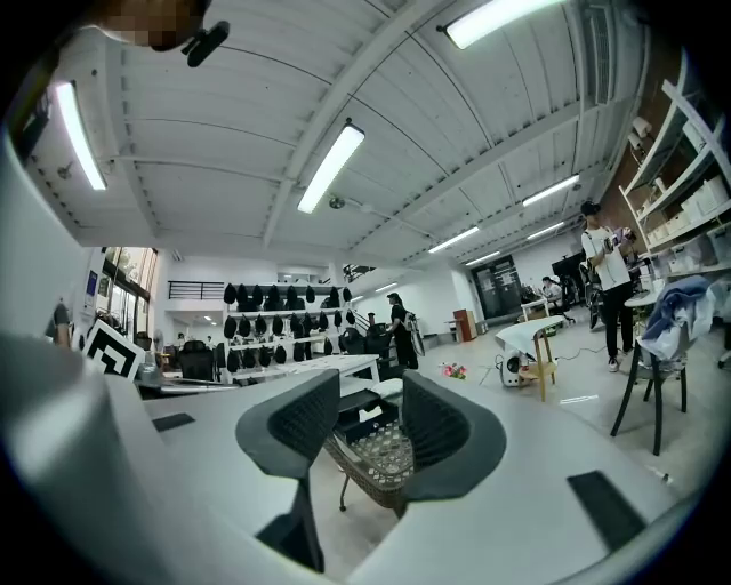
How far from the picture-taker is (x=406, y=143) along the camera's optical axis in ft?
5.354

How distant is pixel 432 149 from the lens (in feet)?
5.627

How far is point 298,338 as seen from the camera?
2.415m

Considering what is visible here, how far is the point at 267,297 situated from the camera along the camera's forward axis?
7.936 ft

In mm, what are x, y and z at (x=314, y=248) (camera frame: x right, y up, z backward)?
(-1116, 831, -3546)

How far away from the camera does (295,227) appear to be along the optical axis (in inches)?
113.49

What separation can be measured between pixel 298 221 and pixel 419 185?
2.018 m

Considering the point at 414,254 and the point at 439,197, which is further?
the point at 414,254

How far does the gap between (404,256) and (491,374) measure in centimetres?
372.8

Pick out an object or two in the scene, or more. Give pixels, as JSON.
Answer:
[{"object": "table", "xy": [383, 455]}]

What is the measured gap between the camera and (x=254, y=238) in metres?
2.839

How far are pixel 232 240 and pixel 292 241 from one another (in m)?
1.142

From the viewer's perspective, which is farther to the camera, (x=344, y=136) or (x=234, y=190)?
(x=234, y=190)

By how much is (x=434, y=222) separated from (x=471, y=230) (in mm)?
768

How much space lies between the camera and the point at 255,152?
1.377 m

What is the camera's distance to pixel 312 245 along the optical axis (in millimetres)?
3534

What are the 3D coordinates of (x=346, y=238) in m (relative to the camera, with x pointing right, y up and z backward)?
(-0.439, 1.046, -3.576)

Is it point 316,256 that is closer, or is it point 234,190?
point 234,190
